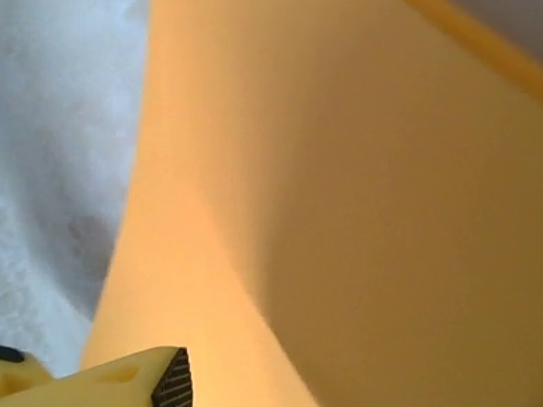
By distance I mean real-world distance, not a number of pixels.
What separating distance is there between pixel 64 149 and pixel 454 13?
0.15 metres

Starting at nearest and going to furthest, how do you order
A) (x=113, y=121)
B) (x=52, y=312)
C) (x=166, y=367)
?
(x=166, y=367), (x=113, y=121), (x=52, y=312)

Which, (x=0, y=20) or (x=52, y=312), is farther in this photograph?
(x=52, y=312)

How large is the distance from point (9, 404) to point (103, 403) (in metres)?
0.01

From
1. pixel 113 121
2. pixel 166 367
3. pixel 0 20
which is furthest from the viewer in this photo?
pixel 0 20

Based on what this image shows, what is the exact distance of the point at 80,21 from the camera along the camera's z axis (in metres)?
0.14

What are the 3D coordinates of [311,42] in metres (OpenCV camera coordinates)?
(0.006, -0.024, 0.080)

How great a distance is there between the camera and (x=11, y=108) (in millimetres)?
215

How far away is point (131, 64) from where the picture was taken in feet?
0.43

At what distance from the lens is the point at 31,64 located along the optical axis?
0.18m

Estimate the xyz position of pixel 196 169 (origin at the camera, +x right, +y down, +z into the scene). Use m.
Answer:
(-0.016, -0.007, 0.115)

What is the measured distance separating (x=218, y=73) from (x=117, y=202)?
81mm

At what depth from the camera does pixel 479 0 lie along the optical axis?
63mm

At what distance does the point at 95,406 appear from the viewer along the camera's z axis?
7.3 centimetres

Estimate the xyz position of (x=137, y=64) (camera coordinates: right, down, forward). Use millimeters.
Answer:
(-32, -33, 130)

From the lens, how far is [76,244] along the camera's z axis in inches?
8.40

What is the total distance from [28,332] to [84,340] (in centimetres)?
11.1

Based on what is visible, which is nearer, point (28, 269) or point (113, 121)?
point (113, 121)

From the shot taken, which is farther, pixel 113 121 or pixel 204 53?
pixel 113 121

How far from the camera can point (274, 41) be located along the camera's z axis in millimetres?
86

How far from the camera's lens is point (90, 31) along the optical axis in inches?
5.61
